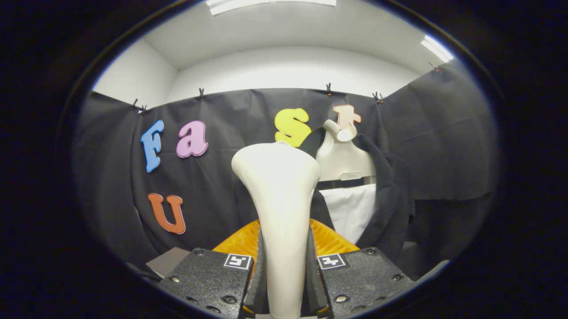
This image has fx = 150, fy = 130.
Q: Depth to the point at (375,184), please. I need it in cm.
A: 23.3 cm.
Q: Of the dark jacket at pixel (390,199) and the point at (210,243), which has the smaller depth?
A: The dark jacket at pixel (390,199).
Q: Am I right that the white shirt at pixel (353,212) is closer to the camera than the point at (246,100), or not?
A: Yes.
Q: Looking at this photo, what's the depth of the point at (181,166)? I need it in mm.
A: 604 mm.
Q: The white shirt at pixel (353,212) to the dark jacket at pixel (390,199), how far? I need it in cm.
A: 7.7 cm.
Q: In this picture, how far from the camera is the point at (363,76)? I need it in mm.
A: 801 mm.
